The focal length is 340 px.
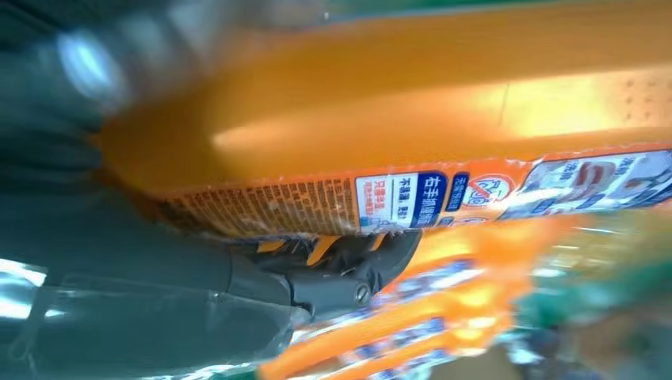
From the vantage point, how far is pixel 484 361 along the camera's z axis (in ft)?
2.683
